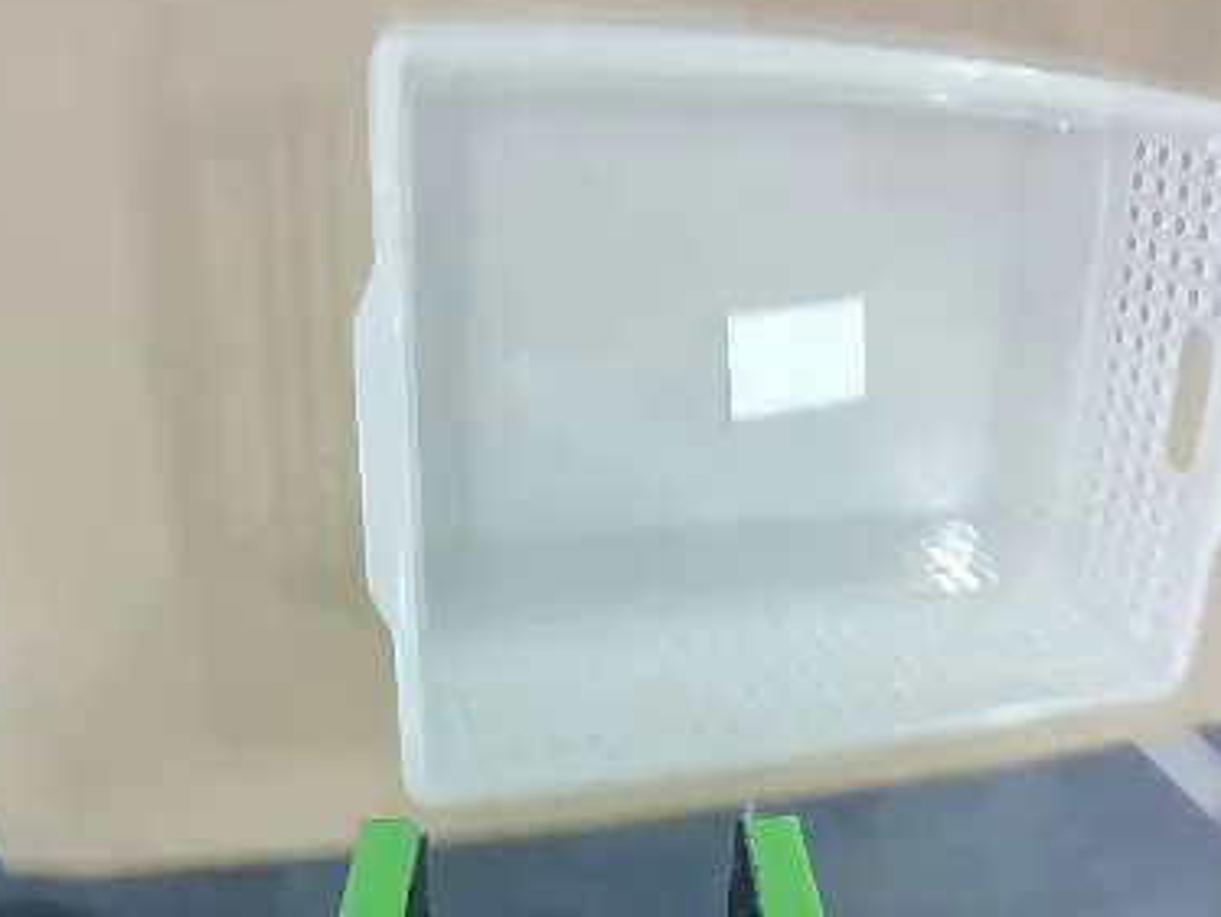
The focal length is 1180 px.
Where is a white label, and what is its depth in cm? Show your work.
Location: (798, 354)
Opposite edges: (790, 304), (803, 408)
Size in pixels = √((803 − 790)² + (408 − 304)²) = 105 px
Physical size ≈ 3.6 cm
Distance from the camera = focal length × physical size / size in pixels = 1180 × 3.6 / 105 = 40.5 cm
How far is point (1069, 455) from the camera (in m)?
0.431
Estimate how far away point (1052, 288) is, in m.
0.401
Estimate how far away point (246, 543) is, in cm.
37.3
